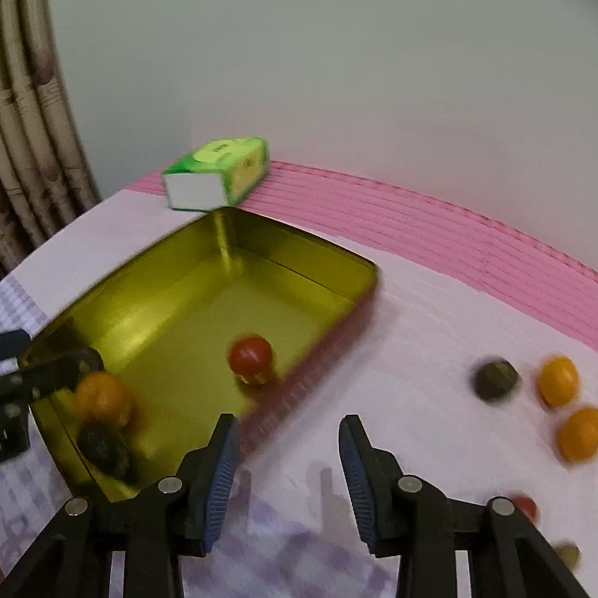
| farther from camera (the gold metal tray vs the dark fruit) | The gold metal tray |
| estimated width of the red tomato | 3cm |
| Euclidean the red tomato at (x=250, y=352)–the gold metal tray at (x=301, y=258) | 11cm |
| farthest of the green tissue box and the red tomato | The green tissue box |
